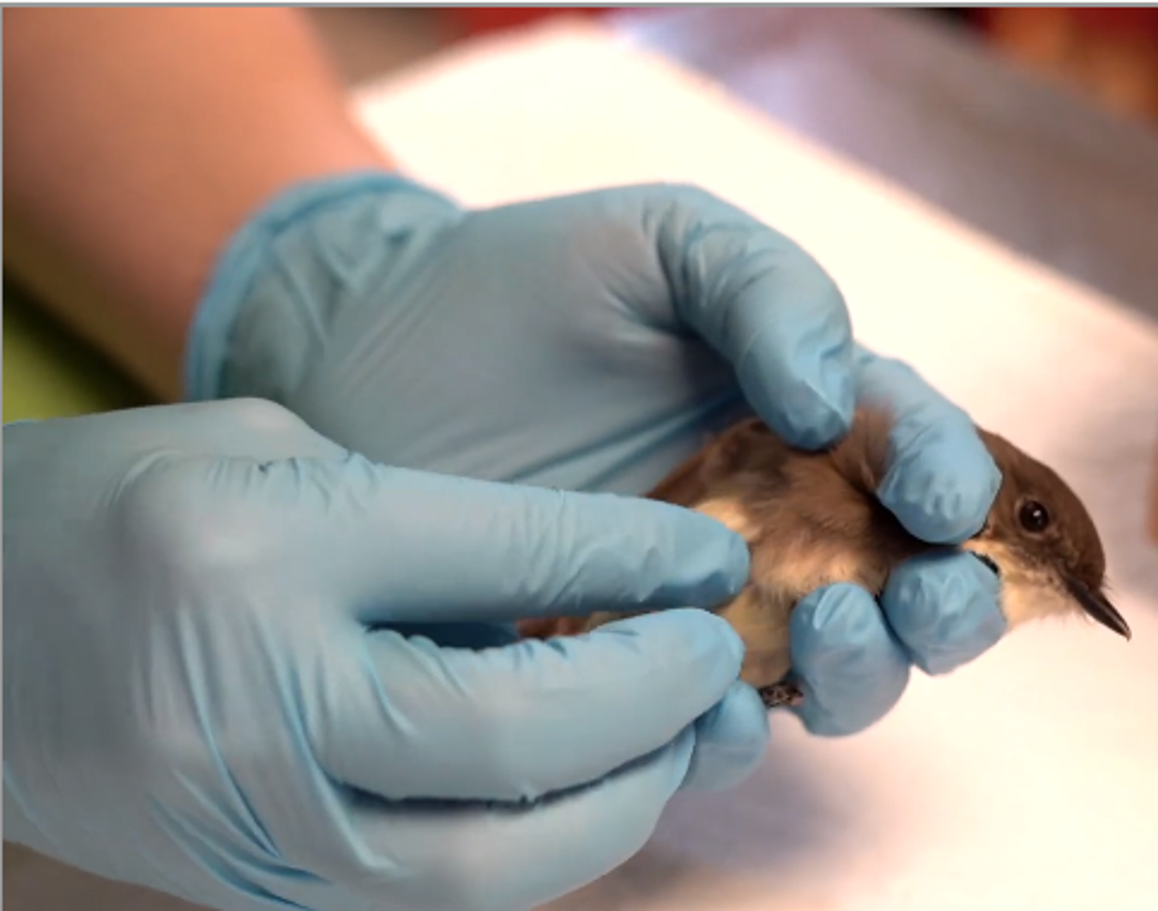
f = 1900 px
Question: point (x=492, y=571) vs the blue latex glove seen at (x=600, y=377), which is further away
1. the blue latex glove seen at (x=600, y=377)
2. point (x=492, y=571)
Answer: 1

Question: how far is the small bird seen at (x=866, y=538) from the blue latex glove seen at (x=600, y=377) in real life
1. 4.8 centimetres
2. 7.6 centimetres
Answer: 1

Question: What's the 3D distance point (x=389, y=348) to point (x=993, y=370)?
1. 10.8 centimetres
2. 5.7 centimetres
3. 20.8 centimetres
Answer: 1

Question: If you measured straight from point (x=492, y=571) to point (x=1084, y=684) with a ruler, what would you get?
1. 34.0 centimetres
2. 18.2 centimetres
3. 9.8 centimetres
4. 5.3 centimetres
Answer: 3

Question: How far into the scene is the small bird seen at (x=866, y=538), counting from the camera?
1. 57.9 centimetres
2. 25.2 centimetres
3. 38.2 centimetres
Answer: 2

Question: Could you estimate how far point (x=1084, y=684) is from the camera?
1. 15.5 centimetres
2. 27.7 centimetres
3. 8.7 centimetres
Answer: 2

Question: How far away from the viewer does point (x=389, y=348) sit?
1. 28.4 centimetres
2. 55.1 centimetres
3. 106.9 centimetres
Answer: 1

